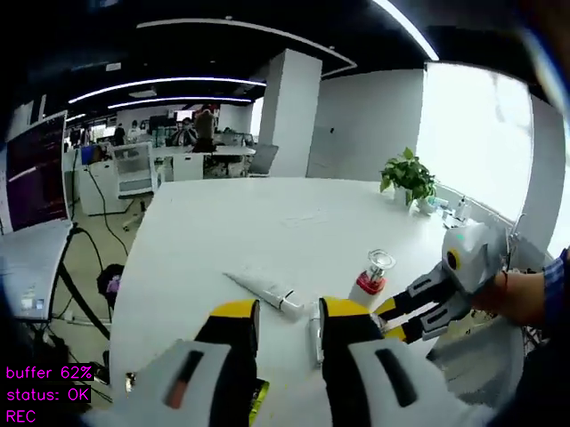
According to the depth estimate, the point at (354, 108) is 304.1 centimetres from the camera.
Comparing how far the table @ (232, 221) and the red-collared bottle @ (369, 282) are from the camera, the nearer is the red-collared bottle.
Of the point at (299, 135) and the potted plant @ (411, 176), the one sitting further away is the point at (299, 135).
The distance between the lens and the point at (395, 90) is 219.1 centimetres.
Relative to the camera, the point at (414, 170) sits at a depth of 95.1 centimetres.
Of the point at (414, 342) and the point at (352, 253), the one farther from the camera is the point at (352, 253).
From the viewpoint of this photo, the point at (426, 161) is 200.9 centimetres away.
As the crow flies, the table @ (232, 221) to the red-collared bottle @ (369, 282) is 48.0 centimetres.
